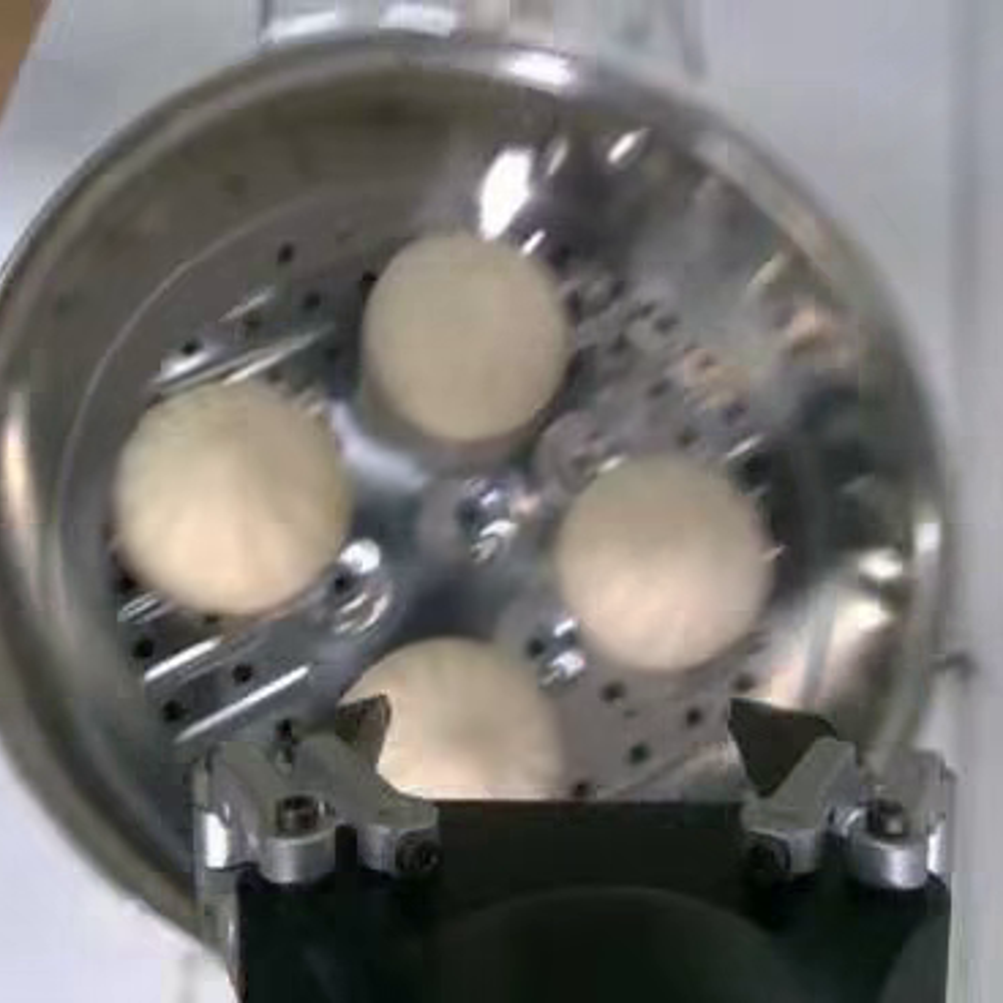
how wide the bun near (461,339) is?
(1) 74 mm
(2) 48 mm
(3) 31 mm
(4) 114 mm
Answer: (1) 74 mm
